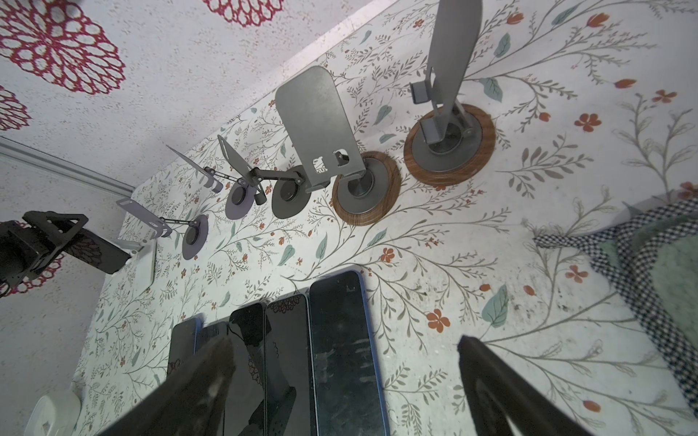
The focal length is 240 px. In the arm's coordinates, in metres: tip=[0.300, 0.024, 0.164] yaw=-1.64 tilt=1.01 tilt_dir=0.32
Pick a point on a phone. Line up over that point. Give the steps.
Phone: at (352, 412)
Spot straight below the gripper: (437, 343)
Gap right in the picture ≈ -0.084 m
Gap up in the picture ≈ -0.056 m
Picture right, in the arm's axes = (cos(yaw), sin(yaw)) = (cos(-1.64), sin(-1.64)) = (-0.069, -0.998)
Picture up, in the arm's axes = (-sin(yaw), cos(yaw)) = (0.998, -0.069)
Move = gap right · picture right + gap up · picture up = -0.084 · (-0.069, -0.998) + (-0.056) · (0.998, -0.069) = (-0.050, 0.088) m
New position = tip + move = (0.300, 0.024) + (-0.050, 0.088) = (0.250, 0.112) m
Distance to move = √((-0.050)² + 0.088²) = 0.101 m
Lined up before the move (within 0.02 m)? 0.101 ≥ 0.02, so no
